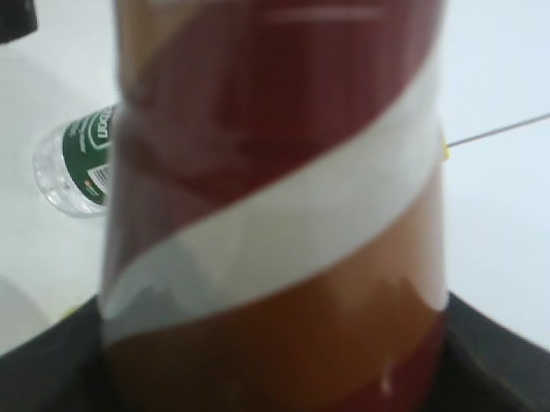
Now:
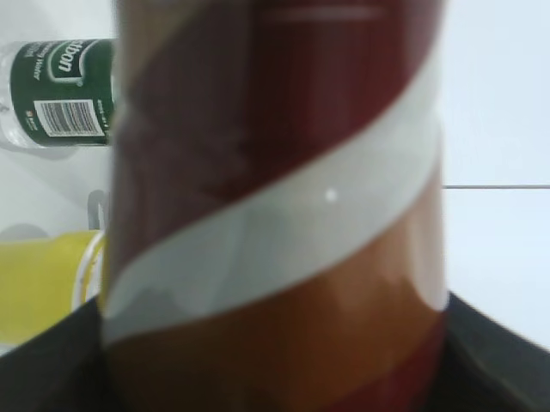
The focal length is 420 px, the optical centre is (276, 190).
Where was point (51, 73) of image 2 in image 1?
[93, 143]
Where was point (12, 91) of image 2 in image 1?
[67, 167]
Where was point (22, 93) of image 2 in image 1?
[76, 166]
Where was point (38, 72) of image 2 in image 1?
[83, 145]
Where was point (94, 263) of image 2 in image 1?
hidden
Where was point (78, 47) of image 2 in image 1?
[109, 113]
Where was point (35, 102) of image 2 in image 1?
[88, 171]
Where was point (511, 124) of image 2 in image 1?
out of view
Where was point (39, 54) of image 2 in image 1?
[80, 130]
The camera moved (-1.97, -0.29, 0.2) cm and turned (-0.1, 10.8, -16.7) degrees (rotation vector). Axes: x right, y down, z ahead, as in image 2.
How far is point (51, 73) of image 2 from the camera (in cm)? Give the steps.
Same point in image 1: (93, 143)
Lens distortion: small
With the camera's turn undone = (93, 143) rotated by (0.1, -10.8, 16.7) degrees = (15, 69)
Shift in x = 15 − 51 = -36 px
Pixels from centre = 15 − 276 = -261 px
Depth = (focal length × move right − pixels from centre × move ahead) ÷ shift = (420 × (-1.97) − (-261) × 0.2) ÷ (-36) = (-827.4 − (-52.2)) ÷ (-36) = -775.2 ÷ (-36) = 21.5 cm
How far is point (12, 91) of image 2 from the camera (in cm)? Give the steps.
Same point in image 1: (67, 167)
Lens distortion: small
With the camera's turn undone = (67, 167) rotated by (0.1, -10.8, 16.7) degrees = (-24, 85)
Shift in x = -24 − 12 = -36 px
Pixels from centre = -24 − 276 = -300 px
Depth = (focal length × move right − pixels from centre × move ahead) ÷ shift = (420 × (-1.97) − (-300) × 0.2) ÷ (-36) = (-827.4 − (-60)) ÷ (-36) = -767.4 ÷ (-36) = 21.3 cm
